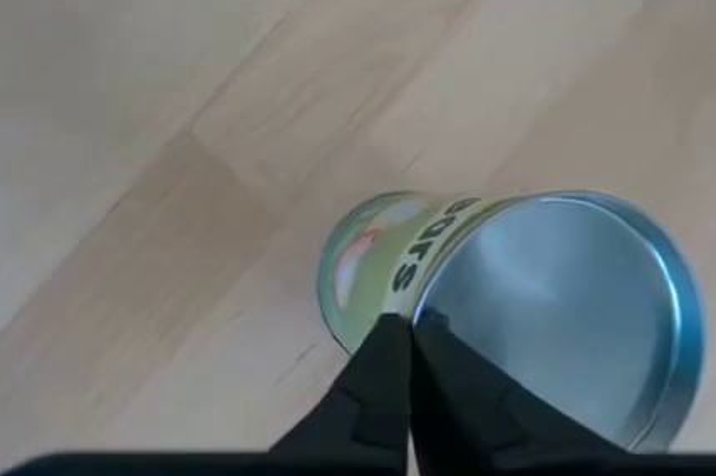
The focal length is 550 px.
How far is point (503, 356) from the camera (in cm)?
11.9
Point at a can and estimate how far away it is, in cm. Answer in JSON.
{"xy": [554, 277], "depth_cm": 12.0}
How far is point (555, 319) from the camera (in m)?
0.12
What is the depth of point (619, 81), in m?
0.20
